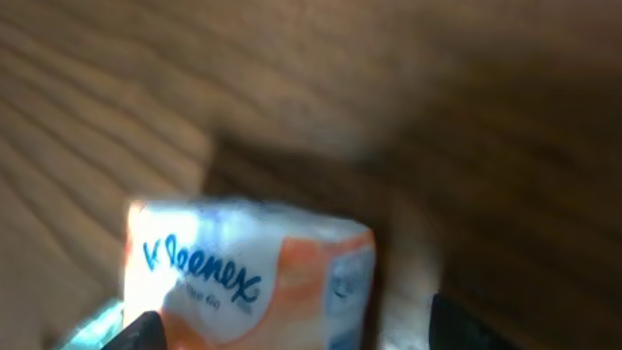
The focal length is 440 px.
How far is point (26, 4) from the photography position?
0.480 ft

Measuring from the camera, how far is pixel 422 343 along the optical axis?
9.7cm

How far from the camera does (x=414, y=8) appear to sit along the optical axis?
0.310 ft

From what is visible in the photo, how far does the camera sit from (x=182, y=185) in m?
0.125

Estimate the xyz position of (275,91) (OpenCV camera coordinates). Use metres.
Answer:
(-0.009, -0.021, 0.110)

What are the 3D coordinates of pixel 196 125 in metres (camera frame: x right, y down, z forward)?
(-0.032, -0.014, 0.121)

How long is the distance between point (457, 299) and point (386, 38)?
0.060 meters

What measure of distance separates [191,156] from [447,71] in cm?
7.1

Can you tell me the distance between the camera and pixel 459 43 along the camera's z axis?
0.092 meters

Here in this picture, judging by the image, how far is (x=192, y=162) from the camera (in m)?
0.122

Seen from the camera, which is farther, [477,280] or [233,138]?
[233,138]

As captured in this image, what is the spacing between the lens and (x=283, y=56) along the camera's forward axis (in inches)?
4.25

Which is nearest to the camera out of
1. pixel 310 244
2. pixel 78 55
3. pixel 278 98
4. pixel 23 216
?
pixel 310 244

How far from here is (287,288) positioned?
8.4 centimetres

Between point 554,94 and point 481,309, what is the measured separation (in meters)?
0.046

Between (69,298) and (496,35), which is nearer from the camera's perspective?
(496,35)

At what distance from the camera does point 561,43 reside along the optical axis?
0.278 feet

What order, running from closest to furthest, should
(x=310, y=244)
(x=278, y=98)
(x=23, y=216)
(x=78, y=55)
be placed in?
(x=310, y=244) < (x=278, y=98) < (x=78, y=55) < (x=23, y=216)

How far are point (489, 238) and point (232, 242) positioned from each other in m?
0.053

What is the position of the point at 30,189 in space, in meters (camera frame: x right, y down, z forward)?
(-0.104, 0.005, 0.155)

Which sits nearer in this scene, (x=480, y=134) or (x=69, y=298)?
(x=480, y=134)

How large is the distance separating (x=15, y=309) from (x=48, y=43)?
0.106 meters

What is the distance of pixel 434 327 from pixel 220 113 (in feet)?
0.244
